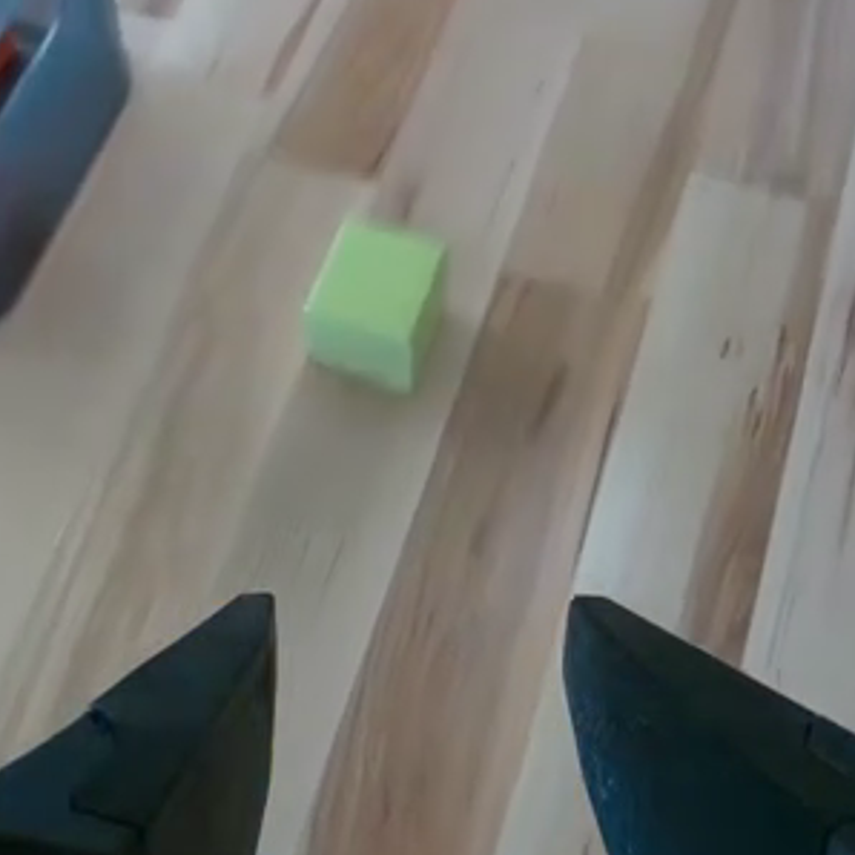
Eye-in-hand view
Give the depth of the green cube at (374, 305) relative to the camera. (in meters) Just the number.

0.234

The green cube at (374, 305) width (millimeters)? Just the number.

32

